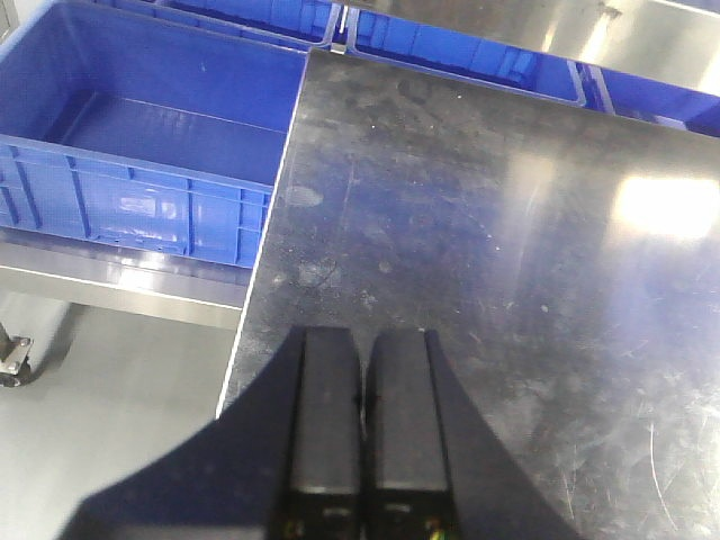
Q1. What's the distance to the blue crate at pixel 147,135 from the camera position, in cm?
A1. About 94.9 cm from the camera.

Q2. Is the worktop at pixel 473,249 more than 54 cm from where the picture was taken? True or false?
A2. False.

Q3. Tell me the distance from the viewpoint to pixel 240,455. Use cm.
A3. The depth is 7.5 cm.

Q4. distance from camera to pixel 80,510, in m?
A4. Pixel 80,510 sits about 0.061 m away.

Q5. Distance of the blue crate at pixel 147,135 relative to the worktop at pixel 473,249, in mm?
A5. ~752 mm

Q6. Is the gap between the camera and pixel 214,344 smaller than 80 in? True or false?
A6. True.

